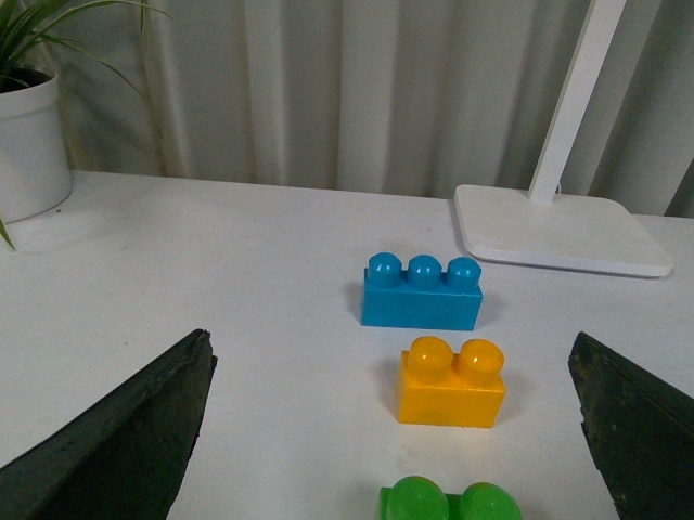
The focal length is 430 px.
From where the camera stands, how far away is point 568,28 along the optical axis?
0.545m

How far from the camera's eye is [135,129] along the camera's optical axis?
0.665 meters

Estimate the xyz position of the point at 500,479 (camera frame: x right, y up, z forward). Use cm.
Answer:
(9.5, -13.2, 26.6)

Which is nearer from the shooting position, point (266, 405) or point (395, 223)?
point (266, 405)

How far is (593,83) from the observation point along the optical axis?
0.483 meters

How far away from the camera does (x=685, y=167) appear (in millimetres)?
595

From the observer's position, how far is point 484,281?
448mm

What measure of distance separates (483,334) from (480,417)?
10.2 centimetres

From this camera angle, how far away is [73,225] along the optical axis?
493 mm

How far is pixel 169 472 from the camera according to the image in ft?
0.270

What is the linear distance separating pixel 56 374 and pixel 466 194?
0.492m

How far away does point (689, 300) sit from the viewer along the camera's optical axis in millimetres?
442

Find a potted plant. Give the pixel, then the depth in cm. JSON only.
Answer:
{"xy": [27, 130], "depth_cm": 46.0}

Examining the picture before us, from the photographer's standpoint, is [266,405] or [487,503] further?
[266,405]

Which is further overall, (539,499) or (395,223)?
(395,223)

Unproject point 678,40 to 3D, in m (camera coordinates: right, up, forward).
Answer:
(0.420, 0.286, 0.544)

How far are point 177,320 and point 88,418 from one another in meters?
0.322

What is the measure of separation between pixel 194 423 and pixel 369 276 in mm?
277
